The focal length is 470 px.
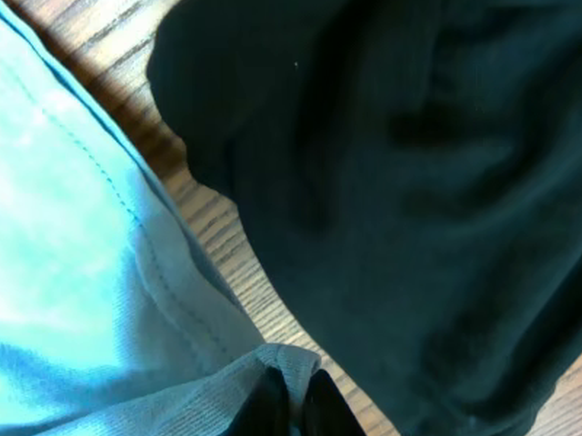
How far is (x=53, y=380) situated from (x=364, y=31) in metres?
0.148

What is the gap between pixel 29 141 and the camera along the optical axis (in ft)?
0.438

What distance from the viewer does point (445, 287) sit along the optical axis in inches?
6.31

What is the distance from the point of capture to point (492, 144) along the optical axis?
0.132 m

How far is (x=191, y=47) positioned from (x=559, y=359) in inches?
6.05

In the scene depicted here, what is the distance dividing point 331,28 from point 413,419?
149 mm

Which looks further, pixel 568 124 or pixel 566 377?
pixel 566 377

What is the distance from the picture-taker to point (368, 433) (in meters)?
0.210

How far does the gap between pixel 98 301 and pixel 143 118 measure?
60mm

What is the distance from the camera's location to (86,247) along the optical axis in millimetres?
146

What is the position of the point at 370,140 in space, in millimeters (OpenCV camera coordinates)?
(20, -20, 120)

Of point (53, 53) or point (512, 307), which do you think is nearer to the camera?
point (53, 53)

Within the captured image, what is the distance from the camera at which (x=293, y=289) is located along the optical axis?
0.158 metres

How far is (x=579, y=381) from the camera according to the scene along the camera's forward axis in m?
0.205

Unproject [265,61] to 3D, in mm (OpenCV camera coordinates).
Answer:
(-6, -39, 116)

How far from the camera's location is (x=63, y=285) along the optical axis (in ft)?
0.490

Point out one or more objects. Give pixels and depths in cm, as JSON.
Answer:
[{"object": "black garment", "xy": [488, 180], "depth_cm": 13.7}]

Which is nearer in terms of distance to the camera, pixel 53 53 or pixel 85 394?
pixel 53 53
